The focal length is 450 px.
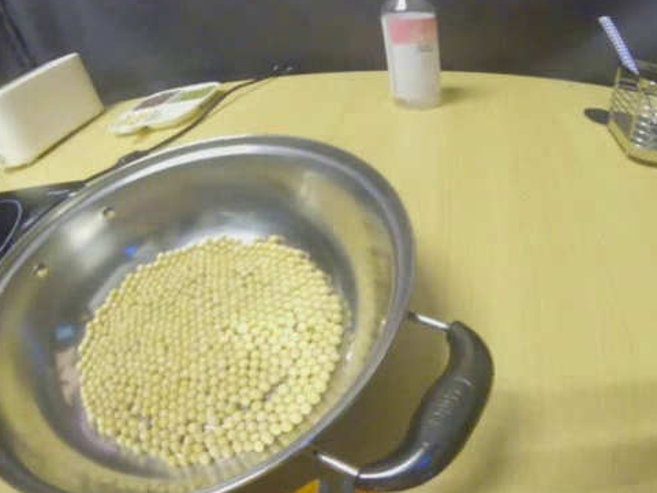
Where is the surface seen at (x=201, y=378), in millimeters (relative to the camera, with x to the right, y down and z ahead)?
(-73, 84, 233)

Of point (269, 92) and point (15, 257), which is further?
point (269, 92)

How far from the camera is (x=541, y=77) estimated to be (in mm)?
579

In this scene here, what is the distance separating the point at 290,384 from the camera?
0.727ft

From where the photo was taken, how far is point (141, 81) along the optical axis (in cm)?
76.4

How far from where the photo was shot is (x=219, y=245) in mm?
316

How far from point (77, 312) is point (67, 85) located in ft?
1.955

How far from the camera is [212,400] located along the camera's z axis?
22.0 centimetres

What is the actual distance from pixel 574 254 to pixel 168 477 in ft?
0.991

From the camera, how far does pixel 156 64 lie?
2.391ft

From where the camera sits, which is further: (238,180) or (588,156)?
(588,156)

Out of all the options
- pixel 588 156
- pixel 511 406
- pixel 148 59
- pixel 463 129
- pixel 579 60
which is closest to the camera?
pixel 511 406

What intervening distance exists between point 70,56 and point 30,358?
0.668m

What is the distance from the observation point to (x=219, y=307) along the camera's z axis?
272 millimetres

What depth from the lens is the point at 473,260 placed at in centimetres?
28.8

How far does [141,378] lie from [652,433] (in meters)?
0.296

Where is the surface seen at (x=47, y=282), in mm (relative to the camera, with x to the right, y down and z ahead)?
(-206, 21, 274)

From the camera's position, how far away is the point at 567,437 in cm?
17.6

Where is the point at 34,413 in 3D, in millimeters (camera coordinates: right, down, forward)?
(-180, 106, 204)

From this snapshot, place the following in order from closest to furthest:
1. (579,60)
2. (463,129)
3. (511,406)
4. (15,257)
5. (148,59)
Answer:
(511,406) → (15,257) → (463,129) → (579,60) → (148,59)

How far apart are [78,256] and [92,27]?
698 millimetres

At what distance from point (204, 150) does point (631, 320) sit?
0.324 m

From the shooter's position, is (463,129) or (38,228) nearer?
(38,228)
